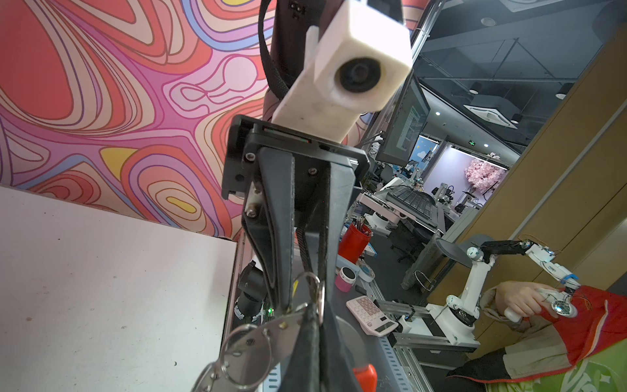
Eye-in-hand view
Query: More than 30 centimeters between the camera and the surface at <369, 316>? Return a boolean.
Result: True
Query: Camera distance of the surface at <329, 234>? Report lengths in cm.
Result: 12 centimeters
Query: Depth reading at the surface at <220, 316>? Report lengths in cm.
Result: 53 centimeters
Query: What's the depth to the surface at <464, 325>? Report lengths in cm.
Result: 80 centimeters
